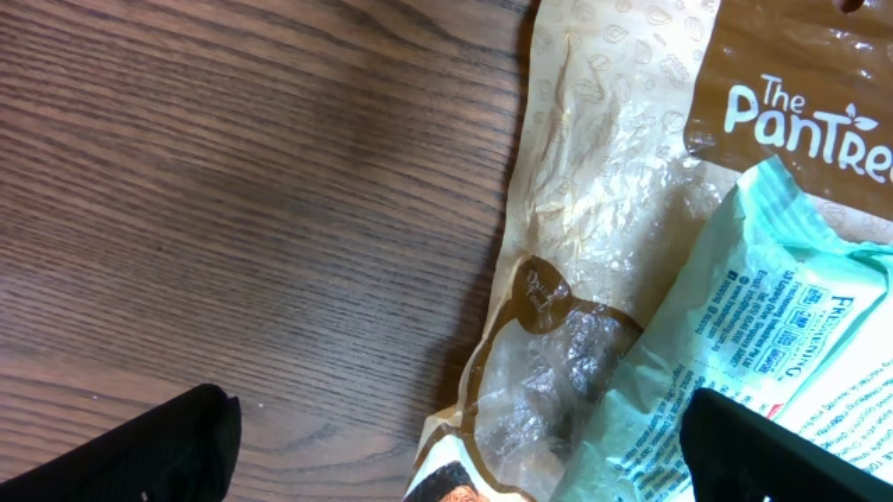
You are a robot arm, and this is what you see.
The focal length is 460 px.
The off-center distance of the brown Pantree snack bag at (687, 88) from the gripper centerline is 0.061 meters to the right.
The off-center distance of the teal wipes packet at (770, 308) from the gripper centerline is 0.066 meters to the right.
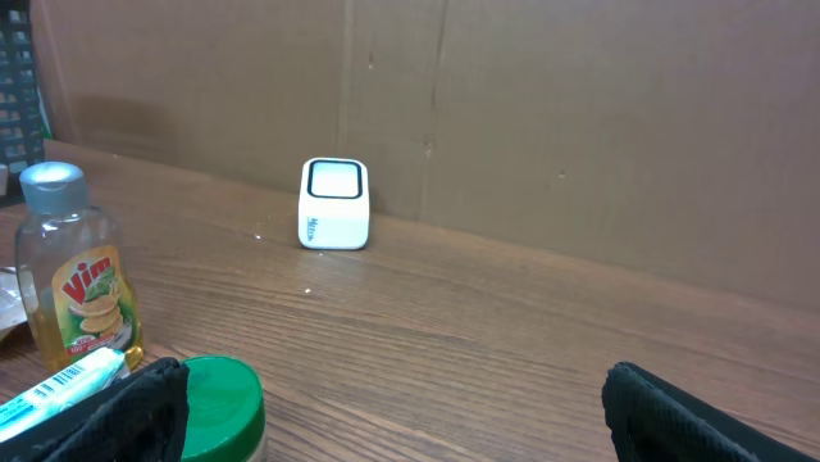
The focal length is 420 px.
The off-center distance of the green cap at (226, 417) from the gripper centerline is 0.090 meters to the left.
